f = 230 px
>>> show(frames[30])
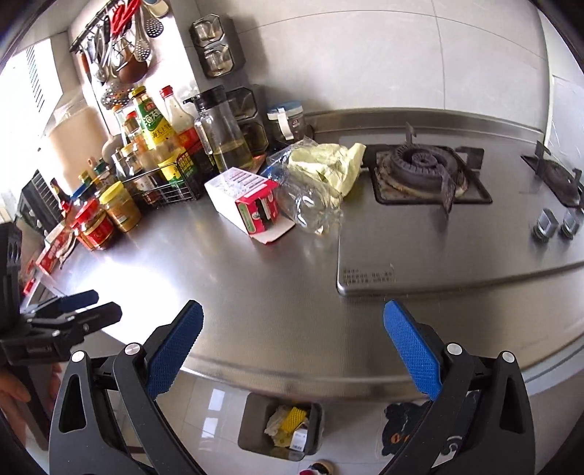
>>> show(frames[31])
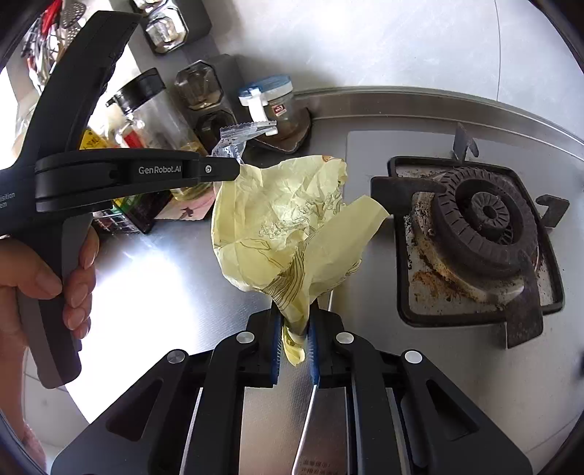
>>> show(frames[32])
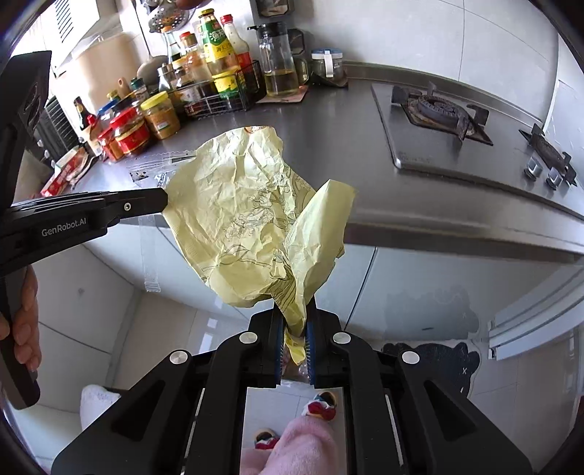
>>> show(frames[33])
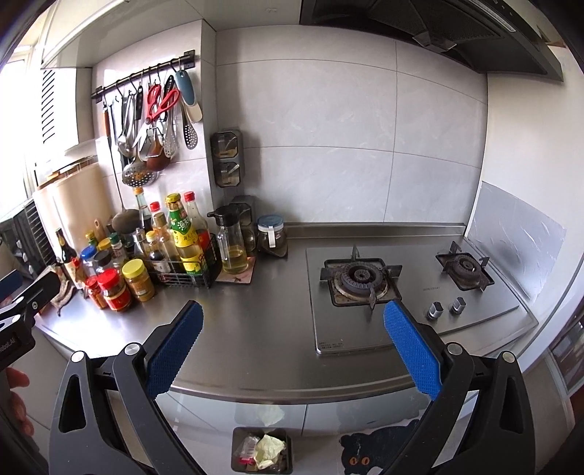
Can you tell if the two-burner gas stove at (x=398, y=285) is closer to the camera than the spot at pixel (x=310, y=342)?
Nope.

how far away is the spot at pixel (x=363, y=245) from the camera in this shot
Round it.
78 centimetres.

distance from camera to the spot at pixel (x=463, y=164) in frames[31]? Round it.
20 centimetres.

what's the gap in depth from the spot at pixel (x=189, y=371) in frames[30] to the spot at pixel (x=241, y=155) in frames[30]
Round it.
24 centimetres.

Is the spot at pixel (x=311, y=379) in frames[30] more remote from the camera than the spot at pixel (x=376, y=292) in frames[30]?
Nope.

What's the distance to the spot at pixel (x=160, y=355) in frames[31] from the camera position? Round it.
17 centimetres.

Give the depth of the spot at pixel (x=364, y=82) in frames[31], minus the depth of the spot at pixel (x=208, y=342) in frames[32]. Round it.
-62 centimetres.

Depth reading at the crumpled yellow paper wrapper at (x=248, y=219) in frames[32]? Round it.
13 centimetres.

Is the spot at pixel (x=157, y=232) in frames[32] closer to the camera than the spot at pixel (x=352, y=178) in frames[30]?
Nope.

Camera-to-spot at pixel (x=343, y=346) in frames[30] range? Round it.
18 centimetres.

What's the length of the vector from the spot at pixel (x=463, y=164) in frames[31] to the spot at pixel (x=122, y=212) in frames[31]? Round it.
46 centimetres.

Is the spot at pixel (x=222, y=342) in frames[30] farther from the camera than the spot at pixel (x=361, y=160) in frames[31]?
Nope.

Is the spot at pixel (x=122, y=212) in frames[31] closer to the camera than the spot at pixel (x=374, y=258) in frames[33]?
Yep.

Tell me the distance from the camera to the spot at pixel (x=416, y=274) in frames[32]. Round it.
32 centimetres.

